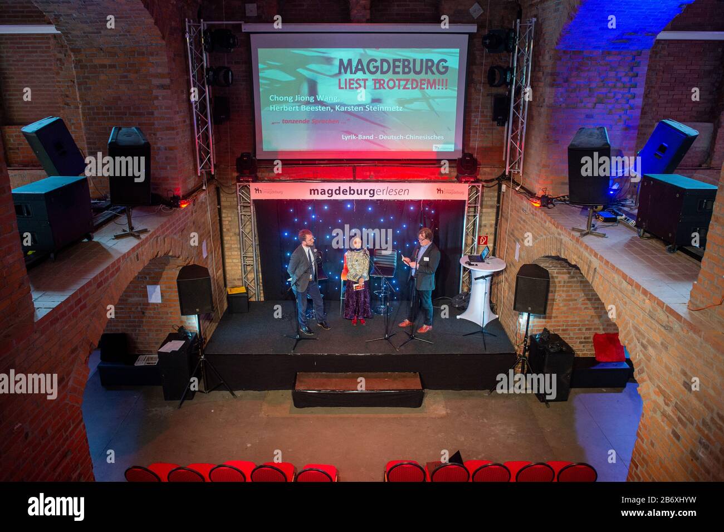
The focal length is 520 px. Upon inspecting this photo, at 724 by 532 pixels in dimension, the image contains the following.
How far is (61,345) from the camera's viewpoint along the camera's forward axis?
175 inches

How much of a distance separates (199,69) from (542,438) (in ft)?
24.8

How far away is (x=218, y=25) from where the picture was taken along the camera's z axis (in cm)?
859

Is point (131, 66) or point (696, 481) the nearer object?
point (696, 481)

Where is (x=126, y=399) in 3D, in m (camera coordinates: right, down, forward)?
(-3.57, 2.02, 7.95)

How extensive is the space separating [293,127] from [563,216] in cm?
468

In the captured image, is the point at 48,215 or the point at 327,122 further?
the point at 327,122

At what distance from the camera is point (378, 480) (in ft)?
21.3

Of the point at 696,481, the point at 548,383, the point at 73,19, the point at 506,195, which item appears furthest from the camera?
the point at 506,195

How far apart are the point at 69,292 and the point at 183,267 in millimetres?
3338

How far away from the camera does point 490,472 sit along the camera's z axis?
5270 mm

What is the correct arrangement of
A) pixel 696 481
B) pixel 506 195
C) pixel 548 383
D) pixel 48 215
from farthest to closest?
1. pixel 506 195
2. pixel 548 383
3. pixel 48 215
4. pixel 696 481

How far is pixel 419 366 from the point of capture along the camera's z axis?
26.4 ft

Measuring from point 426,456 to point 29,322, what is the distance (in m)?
4.83

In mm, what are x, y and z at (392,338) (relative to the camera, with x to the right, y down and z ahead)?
(494, 1167, 8398)

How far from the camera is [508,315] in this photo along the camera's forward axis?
8883 millimetres

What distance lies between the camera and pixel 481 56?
28.7ft

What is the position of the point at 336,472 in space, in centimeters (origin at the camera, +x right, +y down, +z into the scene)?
(-28, 220, 558)

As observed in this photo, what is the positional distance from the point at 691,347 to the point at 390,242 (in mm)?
5996

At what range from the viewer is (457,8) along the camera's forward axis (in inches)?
335

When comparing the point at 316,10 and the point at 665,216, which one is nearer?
the point at 665,216

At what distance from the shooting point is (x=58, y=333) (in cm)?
441

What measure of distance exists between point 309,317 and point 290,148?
297 cm
